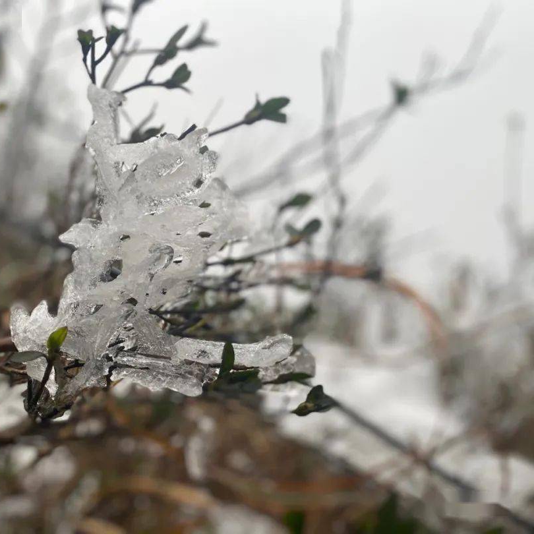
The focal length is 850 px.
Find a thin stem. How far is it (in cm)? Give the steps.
Position in the image: (119, 52)
Endpoints: (105, 88), (132, 10)
Apparent size = √((132 - 105)² + (88 - 10)²) = 83 px
True size ≈ 3.1 cm
Depth = focal length · true size / apparent size = 850 · 3.1 / 83 = 31.7 cm
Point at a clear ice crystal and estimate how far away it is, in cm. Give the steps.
Position in the image: (143, 266)
Endpoints: (124, 97), (132, 380)
Apparent size = √((132 - 124)² + (380 - 97)²) = 283 px
True size ≈ 8.3 cm
Depth = focal length · true size / apparent size = 850 · 8.3 / 283 = 24.9 cm
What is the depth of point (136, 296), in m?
0.25
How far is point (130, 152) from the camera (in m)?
0.25
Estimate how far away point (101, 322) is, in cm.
25.0
